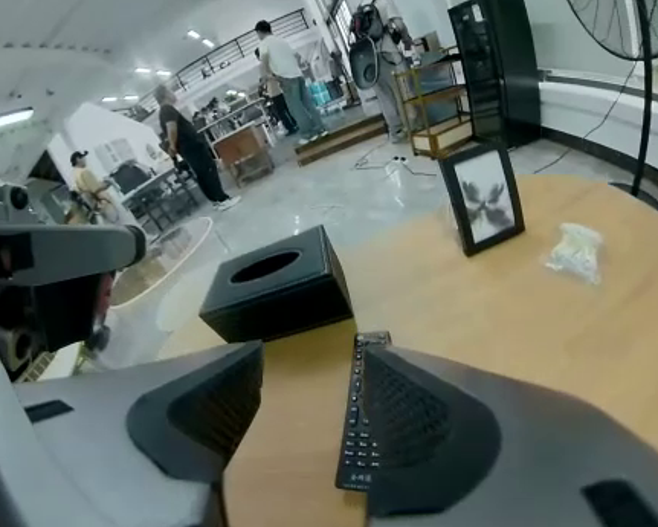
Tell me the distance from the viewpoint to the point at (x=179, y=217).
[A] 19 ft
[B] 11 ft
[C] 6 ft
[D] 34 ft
[B] 11 ft
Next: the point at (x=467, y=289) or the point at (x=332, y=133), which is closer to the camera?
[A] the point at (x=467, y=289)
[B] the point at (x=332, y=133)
[A] the point at (x=467, y=289)
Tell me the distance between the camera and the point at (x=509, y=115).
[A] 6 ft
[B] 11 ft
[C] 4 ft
[C] 4 ft
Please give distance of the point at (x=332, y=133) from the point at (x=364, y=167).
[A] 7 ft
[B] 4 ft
[B] 4 ft
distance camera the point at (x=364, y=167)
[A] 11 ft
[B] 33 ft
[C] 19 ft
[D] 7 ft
[D] 7 ft
